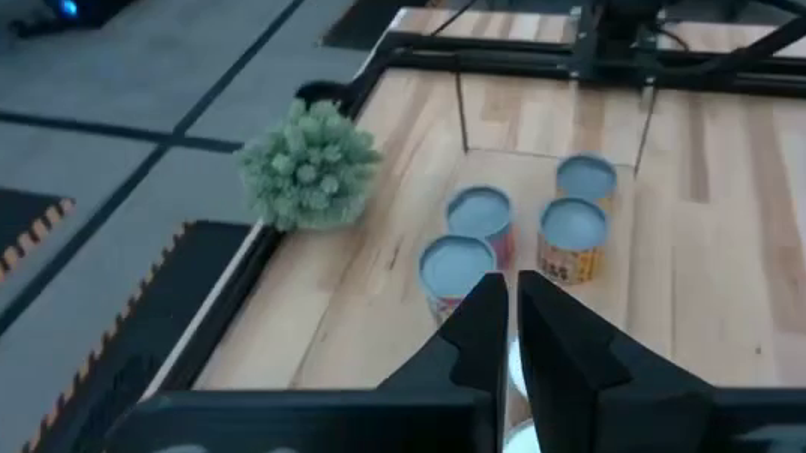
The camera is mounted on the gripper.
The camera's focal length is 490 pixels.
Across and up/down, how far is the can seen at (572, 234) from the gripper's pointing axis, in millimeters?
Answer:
Move the gripper 85 mm to the right and 116 mm down.
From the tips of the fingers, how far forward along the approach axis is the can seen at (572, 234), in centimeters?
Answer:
It's 30.8 cm.
